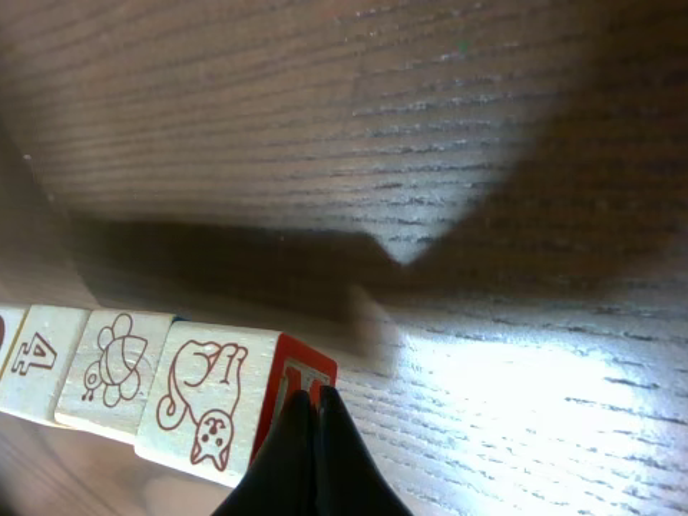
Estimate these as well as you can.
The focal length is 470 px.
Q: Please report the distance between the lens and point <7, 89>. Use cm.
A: Roughly 15.1 centimeters from the viewpoint.
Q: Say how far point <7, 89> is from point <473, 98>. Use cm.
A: Estimated: 15.8 centimeters.
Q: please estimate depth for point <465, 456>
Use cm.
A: Roughly 11.5 centimeters.
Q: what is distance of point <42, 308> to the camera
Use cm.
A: The depth is 12.3 centimeters.
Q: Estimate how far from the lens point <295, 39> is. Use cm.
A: It's roughly 9.6 centimeters from the lens.
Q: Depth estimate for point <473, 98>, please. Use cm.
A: Somewhere near 8.5 centimeters.
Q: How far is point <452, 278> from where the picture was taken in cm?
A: 9.9 centimeters from the camera.
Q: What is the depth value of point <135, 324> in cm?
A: It's about 10.8 centimeters away.
